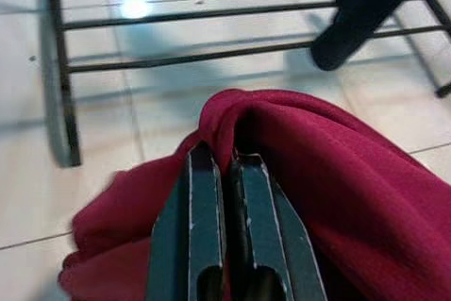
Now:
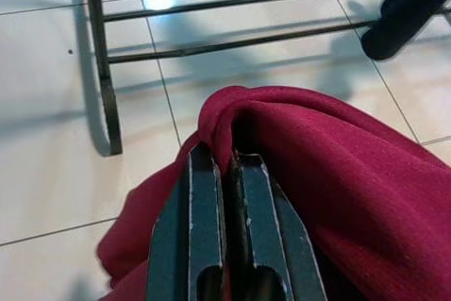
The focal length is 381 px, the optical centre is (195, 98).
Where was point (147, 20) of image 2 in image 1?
[114, 29]
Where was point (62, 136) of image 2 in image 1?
[19, 146]
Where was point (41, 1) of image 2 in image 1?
[3, 5]
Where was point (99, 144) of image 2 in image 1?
[58, 155]
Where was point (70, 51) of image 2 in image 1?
[32, 58]
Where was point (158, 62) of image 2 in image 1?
[122, 73]
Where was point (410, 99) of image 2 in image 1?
[370, 116]
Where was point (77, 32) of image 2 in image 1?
[41, 39]
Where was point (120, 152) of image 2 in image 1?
[79, 164]
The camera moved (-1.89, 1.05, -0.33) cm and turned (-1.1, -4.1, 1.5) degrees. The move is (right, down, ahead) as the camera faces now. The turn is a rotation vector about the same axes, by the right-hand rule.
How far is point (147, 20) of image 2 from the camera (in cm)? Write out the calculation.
Match in image 1: (114, 29)
Lens distortion: small
With the camera's turn undone = (114, 29) rotated by (1.1, 4.1, -1.5) degrees = (140, 24)
Shift in x = 140 - 147 = -7 px, too small to triangulate
Depth ≈ 94.6 cm
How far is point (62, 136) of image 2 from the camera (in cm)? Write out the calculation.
Match in image 1: (19, 146)
Lens distortion: small
With the camera's turn undone = (19, 146) rotated by (1.1, 4.1, -1.5) degrees = (53, 141)
Shift in x = 53 - 62 = -9 px, too small to triangulate
Depth ≈ 77.9 cm
